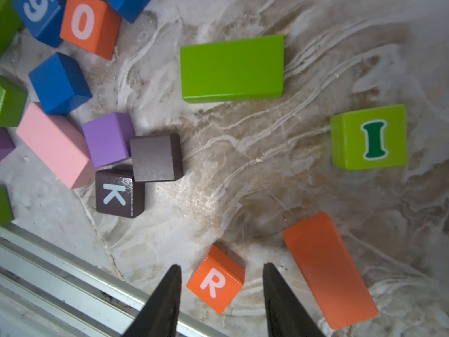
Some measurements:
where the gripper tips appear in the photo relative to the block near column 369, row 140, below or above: below
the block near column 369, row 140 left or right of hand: right
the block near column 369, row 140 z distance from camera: 0.097 m
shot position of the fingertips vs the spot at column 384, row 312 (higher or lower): higher
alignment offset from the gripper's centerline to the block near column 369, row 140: 0.073 m right, 0.056 m up
